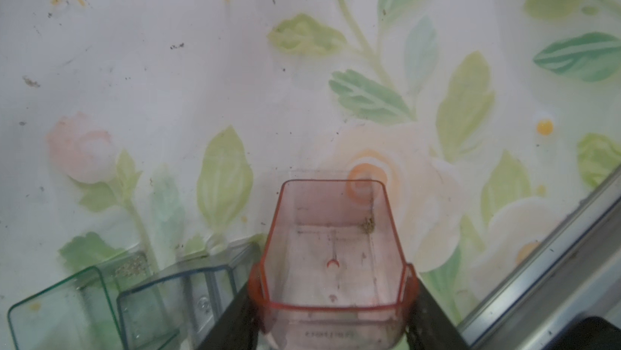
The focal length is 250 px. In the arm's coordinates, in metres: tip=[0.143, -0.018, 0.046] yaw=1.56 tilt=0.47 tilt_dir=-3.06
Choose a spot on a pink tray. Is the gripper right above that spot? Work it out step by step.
Pink tray: pixel (328, 254)
Spot straight below the gripper: (333, 289)
Offset right in the image ≈ -0.004 m
Offset up in the image ≈ -0.006 m, after correcting for the viewing angle (in raw pixels, the point is above the landing spot)
Image right, in the arm's axes = (cos(yaw), sin(yaw)) = (cos(1.56), sin(1.56)) = (0.011, 1.000)
Image up, in the arm's axes = (-sin(yaw), cos(yaw)) = (-1.000, 0.011)
Move = offset right × image right + offset up × image up = -0.004 × (0.011, 1.000) + (-0.006) × (-1.000, 0.011) = (0.006, -0.004) m
Goal = tip + move = (0.143, -0.018) + (0.006, -0.004) = (0.149, -0.022) m
Length of the move = √(0.006² + (-0.004)²) = 0.007 m
Lined up (within 0.02 m)? 0.007 < 0.02, so yes
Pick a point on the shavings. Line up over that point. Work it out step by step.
Shavings: pixel (367, 224)
Spot straight below the gripper: (333, 289)
Offset right in the image ≈ 0.018 m
Offset up in the image ≈ 0.010 m
Image right, in the arm's axes = (cos(yaw), sin(yaw)) = (cos(1.56), sin(1.56)) = (0.011, 1.000)
Image up, in the arm's axes = (-sin(yaw), cos(yaw)) = (-1.000, 0.011)
Move = offset right × image right + offset up × image up = 0.018 × (0.011, 1.000) + 0.010 × (-1.000, 0.011) = (-0.010, 0.018) m
Goal = tip + move = (0.143, -0.018) + (-0.010, 0.018) = (0.133, 0.000) m
Length of the move = √((-0.010)² + 0.018²) = 0.021 m
Lined up already (within 0.02 m)? 0.021 ≥ 0.02, so no
